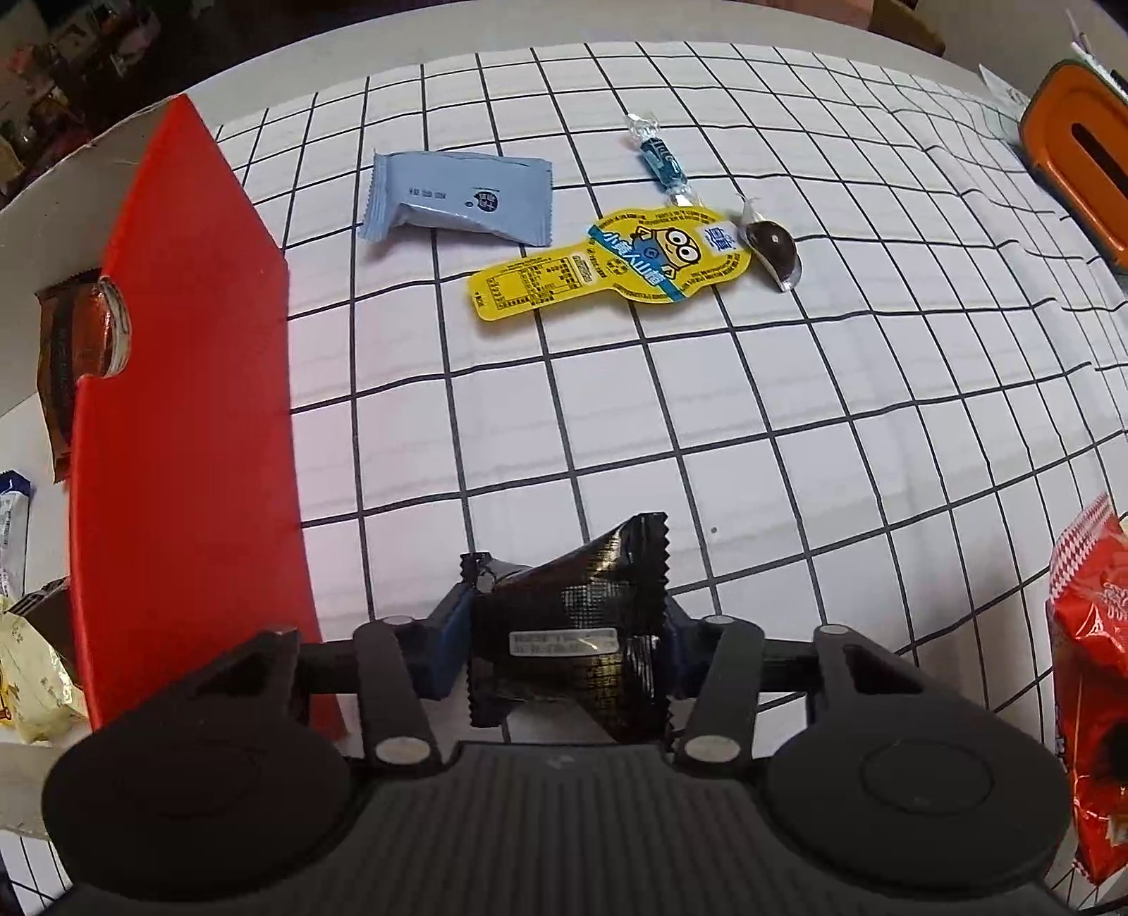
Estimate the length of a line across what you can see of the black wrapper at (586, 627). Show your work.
True size ~ 4.8 cm
Opposite edges: (471, 628), (663, 627)
Size in pixels = sqrt((663 - 471)**2 + (628 - 627)**2) = 192 px
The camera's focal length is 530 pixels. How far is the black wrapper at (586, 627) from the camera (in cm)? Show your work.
Depth = focal length * true size / size in pixels = 530 * 4.8 / 192 = 13.2 cm
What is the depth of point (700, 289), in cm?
20.8
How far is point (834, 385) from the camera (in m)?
0.195
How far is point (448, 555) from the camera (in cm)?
17.2
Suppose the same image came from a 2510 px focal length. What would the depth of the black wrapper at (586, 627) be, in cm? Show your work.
Depth = focal length * true size / size in pixels = 2510 * 4.8 / 192 = 62.8 cm
